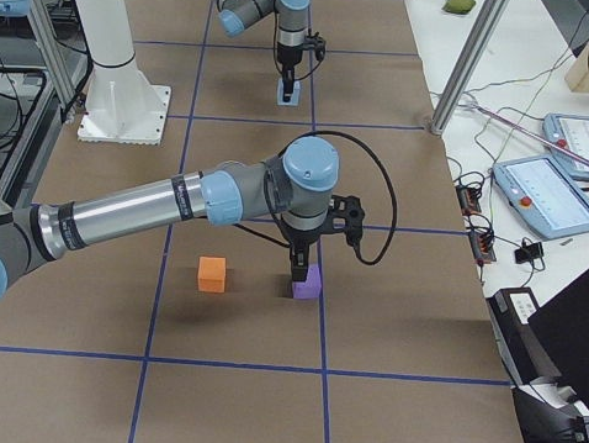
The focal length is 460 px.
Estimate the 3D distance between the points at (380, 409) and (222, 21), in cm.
105.9
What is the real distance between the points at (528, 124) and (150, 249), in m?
1.391
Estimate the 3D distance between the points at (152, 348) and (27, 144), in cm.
186.0
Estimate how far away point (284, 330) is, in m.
1.059
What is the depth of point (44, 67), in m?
1.324
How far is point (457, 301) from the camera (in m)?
1.098
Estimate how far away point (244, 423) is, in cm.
94.1
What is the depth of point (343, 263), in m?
1.159
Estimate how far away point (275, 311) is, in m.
1.086
